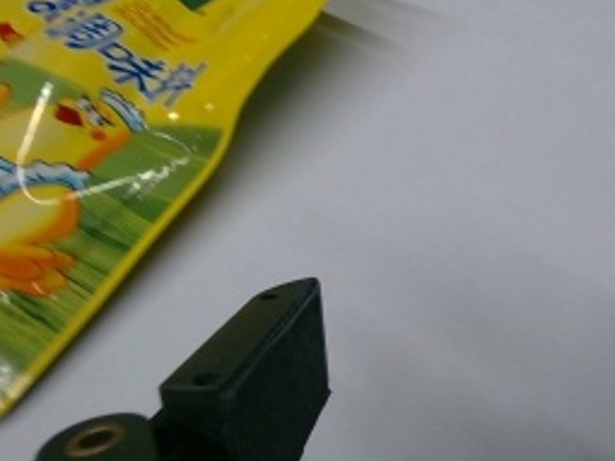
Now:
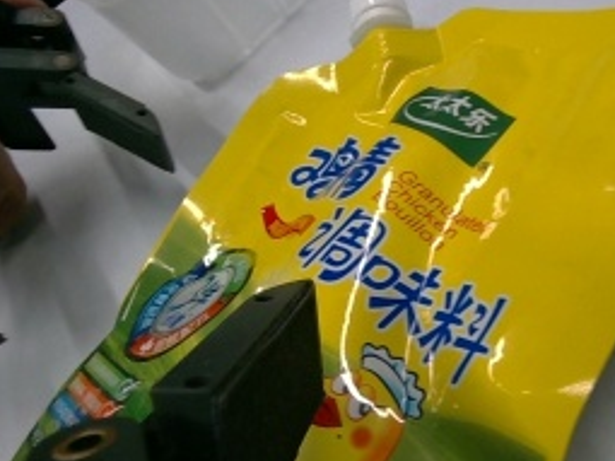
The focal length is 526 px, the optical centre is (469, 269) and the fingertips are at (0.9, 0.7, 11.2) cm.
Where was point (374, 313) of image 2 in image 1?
[111, 73]
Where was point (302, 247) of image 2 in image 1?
[47, 28]
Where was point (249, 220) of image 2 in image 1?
out of view
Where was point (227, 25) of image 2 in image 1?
out of view
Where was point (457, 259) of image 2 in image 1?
[176, 57]
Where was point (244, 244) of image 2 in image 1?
out of view
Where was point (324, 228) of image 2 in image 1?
[67, 20]
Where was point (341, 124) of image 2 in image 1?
out of view
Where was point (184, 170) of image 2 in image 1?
out of view
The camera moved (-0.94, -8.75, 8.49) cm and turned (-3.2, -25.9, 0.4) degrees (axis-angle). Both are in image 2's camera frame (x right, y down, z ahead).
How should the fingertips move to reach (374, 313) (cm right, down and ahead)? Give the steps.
Same point in image 1: (111, 73)
Lens distortion: small
Corrected for the turn = (111, 73) rotated by (3.2, 25.9, -0.4) degrees = (387, 76)
Disparity in y = 76 - 313 = -237 px
Pixels from centre = 76 - 269 = -193 px
Depth = (focal length × move down - pixels from centre × move ahead) / disparity = (526 × (-8.75) - (-193) × 8.49) / (-237) = (-4602.5 - (-1638.57)) / (-237) = -2963.93 / (-237) = 12.5 cm
Right of the camera = (x - centre x) × depth / focal length = (374 - 469) × 12.5 / 526 = -2.3 cm
Down from the camera = (y - centre y) × depth / focal length = (313 - 269) × 12.5 / 526 = 1.0 cm
Offset = (right, down, depth) - fingertips = (-2.3, 1.0, 12.5) - (0.9, 0.7, 11.2) = (-3.2, 0.3, 1.3) cm
Would the fingertips close on that exact spot? maybe
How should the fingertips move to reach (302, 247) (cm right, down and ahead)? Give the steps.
Same point in image 1: (47, 28)
Lens distortion: small
Corrected for the turn = (47, 28) rotated by (3.2, 25.9, -0.4) degrees = (343, 47)
Disparity in y = 47 - 247 = -200 px
Pixels from centre = 47 - 269 = -222 px
Depth = (focal length × move down - pixels from centre × move ahead) / disparity = (526 × (-8.75) - (-222) × 8.49) / (-200) = (-4602.5 - (-1884.78)) / (-200) = -2717.72 / (-200) = 13.6 cm
Right of the camera = (x - centre x) × depth / focal length = (302 - 469) × 13.6 / 526 = -4.3 cm
Down from the camera = (y - centre y) × depth / focal length = (247 - 269) × 13.6 / 526 = -0.6 cm
Offset = (right, down, depth) - fingertips = (-4.3, -0.6, 13.6) - (0.9, 0.7, 11.2) = (-5.2, -1.3, 2.4) cm
Would the fingertips close on that exact spot? no
